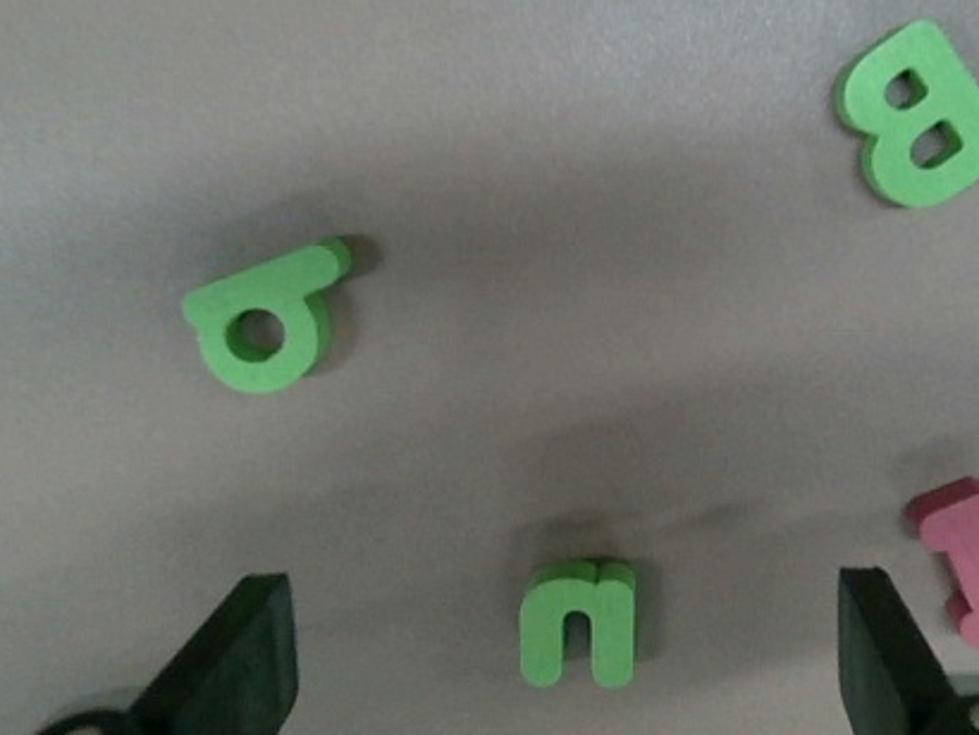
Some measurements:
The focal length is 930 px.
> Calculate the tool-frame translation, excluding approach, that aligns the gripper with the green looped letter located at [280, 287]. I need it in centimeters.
5.5 left; 5.1 up
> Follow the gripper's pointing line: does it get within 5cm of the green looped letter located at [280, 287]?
Nope.
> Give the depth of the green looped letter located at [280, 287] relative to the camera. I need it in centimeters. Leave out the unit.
17.5
